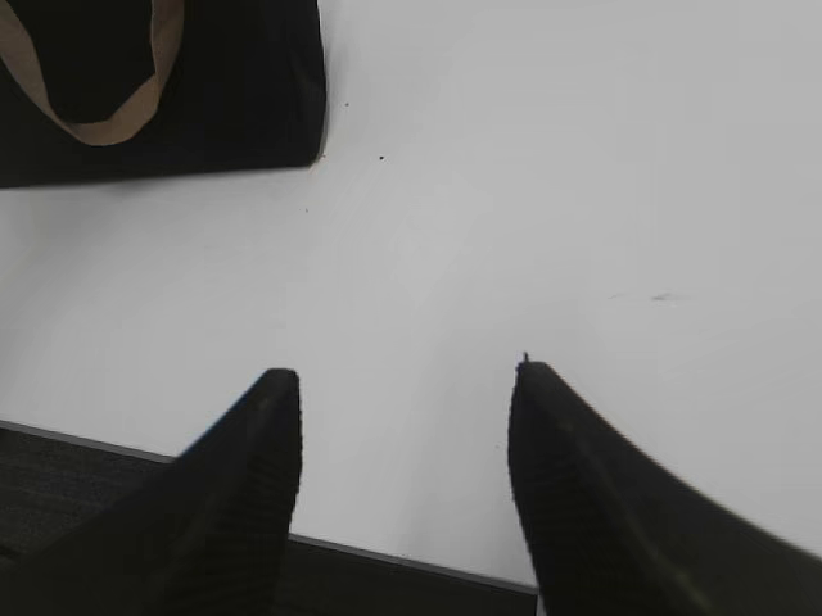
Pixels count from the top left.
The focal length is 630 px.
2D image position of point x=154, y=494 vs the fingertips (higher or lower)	lower
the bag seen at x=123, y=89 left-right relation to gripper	left
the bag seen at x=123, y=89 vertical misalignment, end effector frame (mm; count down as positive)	-18
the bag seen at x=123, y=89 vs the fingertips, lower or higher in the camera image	higher
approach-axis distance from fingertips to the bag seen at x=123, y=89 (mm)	339
